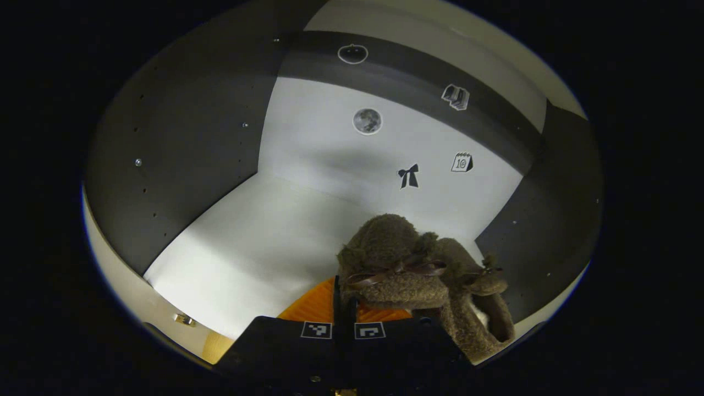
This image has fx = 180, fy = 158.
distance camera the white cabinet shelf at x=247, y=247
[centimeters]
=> 17.2 centimeters.
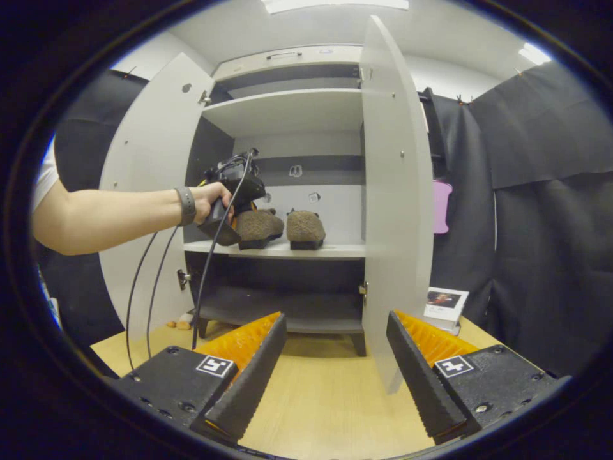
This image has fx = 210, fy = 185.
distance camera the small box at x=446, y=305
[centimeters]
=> 48.0 centimeters.
